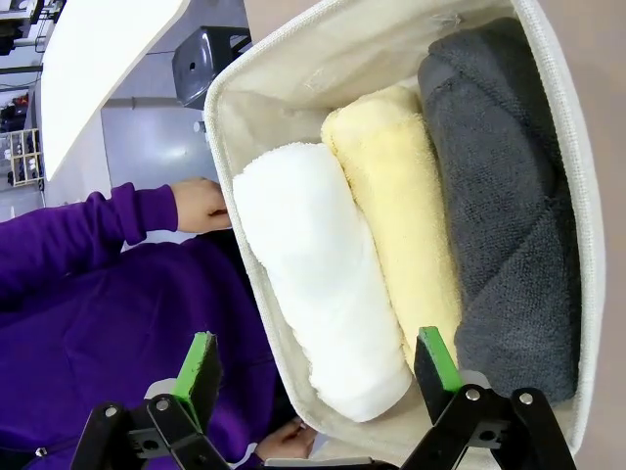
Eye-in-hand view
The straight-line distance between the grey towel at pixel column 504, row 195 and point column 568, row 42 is 15.4 centimetres.
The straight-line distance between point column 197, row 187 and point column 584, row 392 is 50.4 centimetres.
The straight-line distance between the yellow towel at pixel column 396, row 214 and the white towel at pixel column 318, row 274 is 6.6 centimetres.
